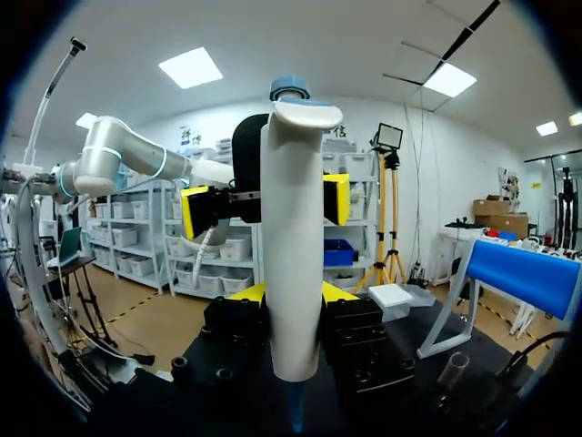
[INFO] deeper of the spot at <440, 193> and the spot at <262, 370>: The spot at <440, 193>
[INFO] range to the spot at <372, 255>: 1.96 metres
[INFO] the spot at <452, 187> depth estimate: 2.19 metres
